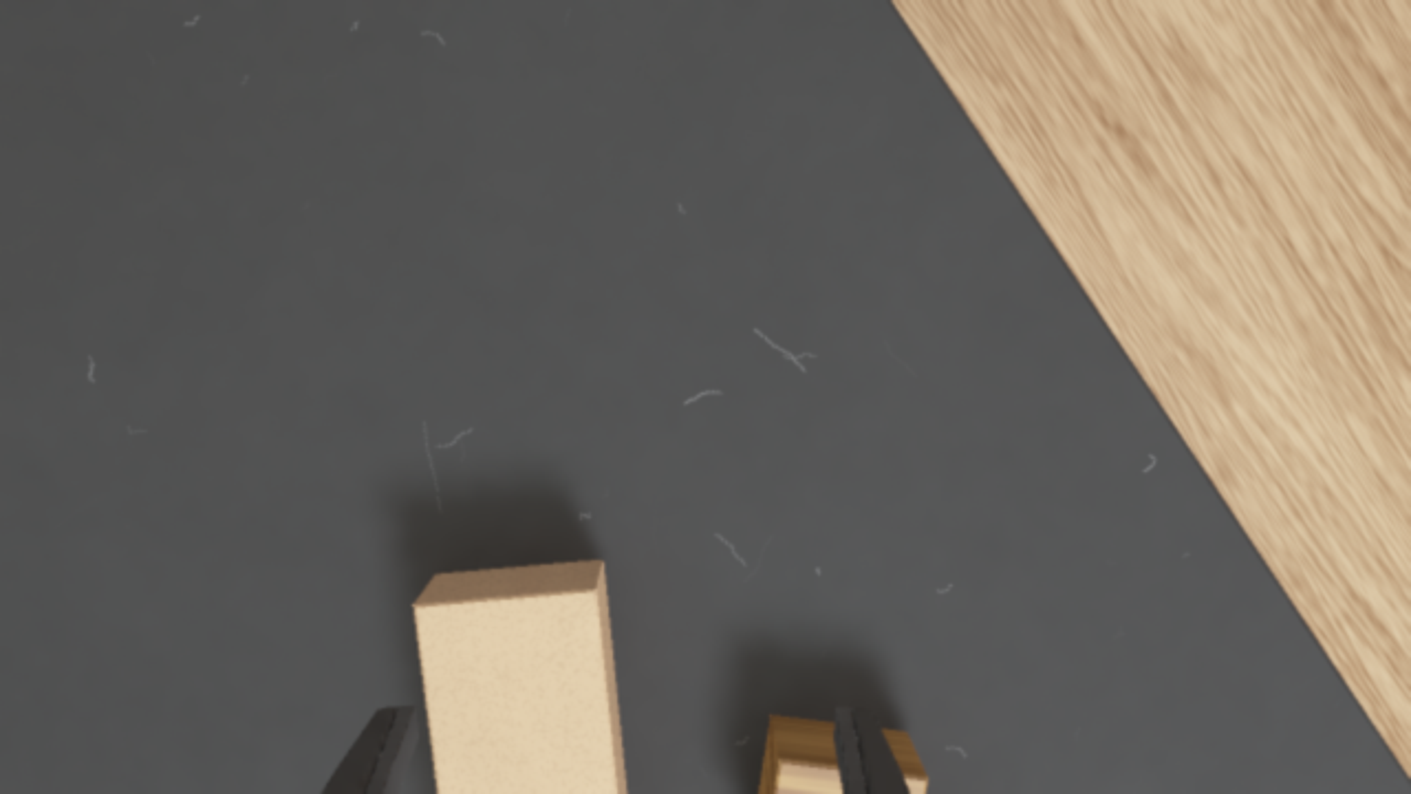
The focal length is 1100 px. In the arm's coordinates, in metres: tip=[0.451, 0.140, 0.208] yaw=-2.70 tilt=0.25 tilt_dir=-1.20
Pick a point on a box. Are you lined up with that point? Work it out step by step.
Box: pixel (521, 680)
Where the gripper would land: (657, 450)
Gap right in the image ≈ -0.038 m
Gap up in the image ≈ -0.061 m
Image right, in the arm's axes = (cos(yaw), sin(yaw)) = (cos(-2.70), sin(-2.70)) = (-0.904, -0.427)
Image up, in the arm's axes = (-sin(yaw), cos(yaw)) = (0.427, -0.904)
Move = gap right × image right + gap up × image up = -0.038 × (-0.904, -0.427) + (-0.061) × (0.427, -0.904) = (0.008, 0.071) m
New position = tip + move = (0.451, 0.140) + (0.008, 0.071) = (0.459, 0.211) m
Distance to move = √(0.008² + 0.071²) = 0.071 m
Lined up (within 0.02 m)? 0.071 ≥ 0.02, so no
